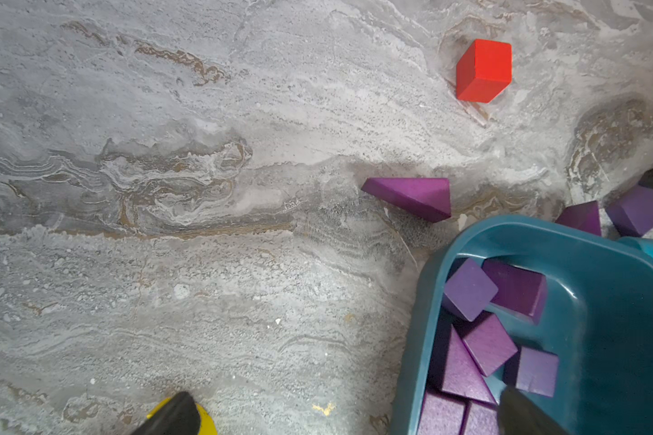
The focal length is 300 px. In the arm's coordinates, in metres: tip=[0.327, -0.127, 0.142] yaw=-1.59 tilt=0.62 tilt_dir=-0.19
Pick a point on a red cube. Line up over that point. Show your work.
Red cube: at (486, 61)
Spot straight below the gripper: (326, 332)
Error right in the picture ≈ 0.113 m
Error up in the picture ≈ 0.182 m
Picture right, in the arm's axes = (cos(yaw), sin(yaw)) = (cos(-1.59), sin(-1.59)) = (-0.019, -1.000)
Picture up, in the arm's axes = (-sin(yaw), cos(yaw)) = (1.000, -0.019)
Move = error right * picture right + error up * picture up = 0.113 * (-0.019, -1.000) + 0.182 * (1.000, -0.019) = (0.180, -0.116) m
Goal = tip + move = (0.327, -0.127) + (0.180, -0.116) = (0.507, -0.243) m
Distance to move = sqrt(0.180^2 + (-0.116)^2) = 0.214 m
Lined up before moving (within 0.02 m)? 0.214 >= 0.02, so no
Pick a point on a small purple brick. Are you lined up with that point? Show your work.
Small purple brick: at (639, 210)
Spot straight below the gripper: (326, 332)
Error right in the picture ≈ 0.247 m
Error up in the picture ≈ 0.086 m
Picture right, in the arm's axes = (cos(yaw), sin(yaw)) = (cos(-1.59), sin(-1.59)) = (-0.019, -1.000)
Picture up, in the arm's axes = (-sin(yaw), cos(yaw)) = (1.000, -0.019)
Move = error right * picture right + error up * picture up = 0.247 * (-0.019, -1.000) + 0.086 * (1.000, -0.019) = (0.081, -0.249) m
Goal = tip + move = (0.327, -0.127) + (0.081, -0.249) = (0.408, -0.376) m
Distance to move = sqrt(0.081^2 + (-0.249)^2) = 0.262 m
Lined up (within 0.02 m)? 0.262 >= 0.02, so no
